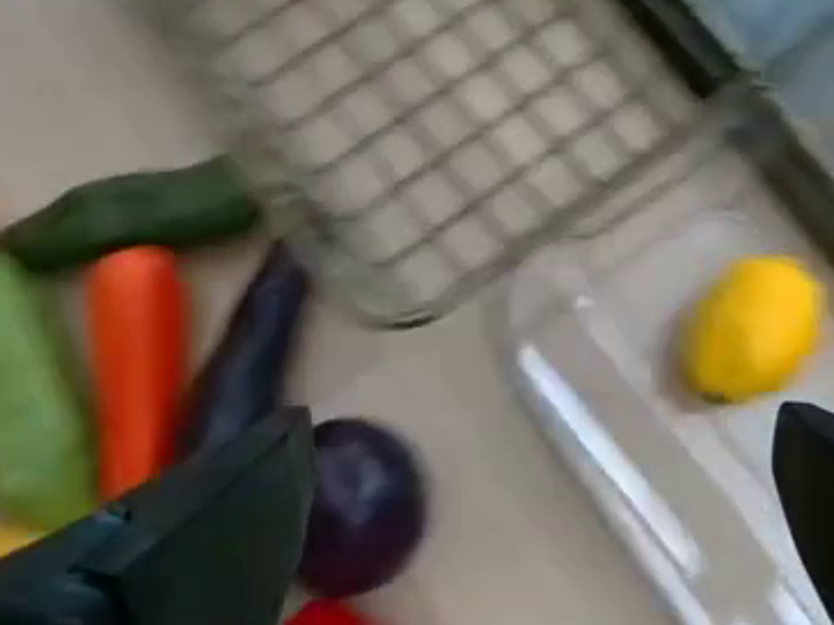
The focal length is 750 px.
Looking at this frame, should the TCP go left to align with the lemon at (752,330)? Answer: no
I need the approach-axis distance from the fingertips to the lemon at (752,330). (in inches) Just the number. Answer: 8
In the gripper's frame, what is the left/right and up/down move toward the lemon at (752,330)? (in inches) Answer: 4 right / 2 down
